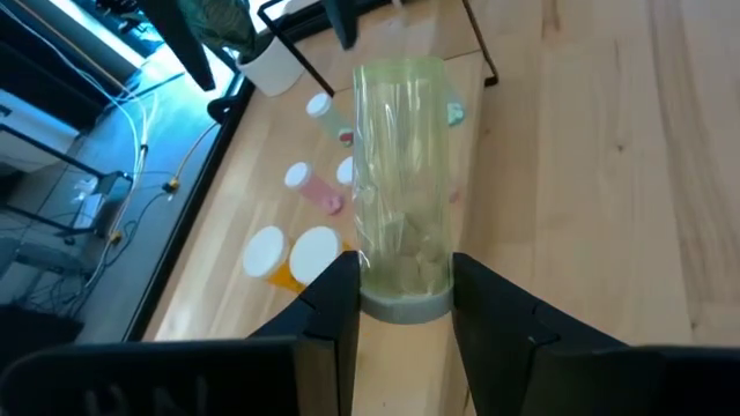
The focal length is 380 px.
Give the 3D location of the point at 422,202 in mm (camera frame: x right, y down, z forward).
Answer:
(12, -2, 94)

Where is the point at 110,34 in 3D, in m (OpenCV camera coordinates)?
(-2.627, -1.781, 3.695)

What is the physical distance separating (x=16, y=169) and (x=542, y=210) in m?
4.660

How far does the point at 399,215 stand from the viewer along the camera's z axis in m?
0.094

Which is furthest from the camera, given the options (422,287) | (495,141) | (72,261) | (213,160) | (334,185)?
(72,261)

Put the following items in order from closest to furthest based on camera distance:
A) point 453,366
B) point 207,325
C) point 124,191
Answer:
point 453,366, point 207,325, point 124,191

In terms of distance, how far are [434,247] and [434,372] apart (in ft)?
0.635

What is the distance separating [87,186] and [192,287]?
352.0 cm

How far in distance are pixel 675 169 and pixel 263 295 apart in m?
0.420

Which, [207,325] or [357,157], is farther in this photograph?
[207,325]

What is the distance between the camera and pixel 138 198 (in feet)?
9.158

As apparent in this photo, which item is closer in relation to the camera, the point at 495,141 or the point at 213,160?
the point at 495,141

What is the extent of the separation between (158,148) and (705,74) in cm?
345.4

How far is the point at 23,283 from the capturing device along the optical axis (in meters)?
2.492

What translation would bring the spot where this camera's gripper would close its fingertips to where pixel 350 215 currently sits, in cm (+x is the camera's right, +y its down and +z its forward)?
(-3.2, -1.6, 26.3)

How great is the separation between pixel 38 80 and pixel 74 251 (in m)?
1.844

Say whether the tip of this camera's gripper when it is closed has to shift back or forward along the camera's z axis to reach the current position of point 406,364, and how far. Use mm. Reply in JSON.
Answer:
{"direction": "forward", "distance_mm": 161}

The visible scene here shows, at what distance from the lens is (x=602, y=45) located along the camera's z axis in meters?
0.365

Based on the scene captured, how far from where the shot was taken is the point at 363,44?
605mm

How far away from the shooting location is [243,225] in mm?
535

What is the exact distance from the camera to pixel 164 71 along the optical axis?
3.880 metres

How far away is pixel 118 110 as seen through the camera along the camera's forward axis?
3960 millimetres

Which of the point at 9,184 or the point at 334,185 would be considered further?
the point at 9,184

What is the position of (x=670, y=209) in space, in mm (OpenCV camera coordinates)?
(215, -2, 268)

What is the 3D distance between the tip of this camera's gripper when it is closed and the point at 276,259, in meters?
0.209

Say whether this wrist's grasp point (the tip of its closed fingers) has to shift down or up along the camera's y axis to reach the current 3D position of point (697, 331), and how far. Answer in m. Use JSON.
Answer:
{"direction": "down", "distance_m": 0.055}

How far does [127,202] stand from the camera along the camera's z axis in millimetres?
2859
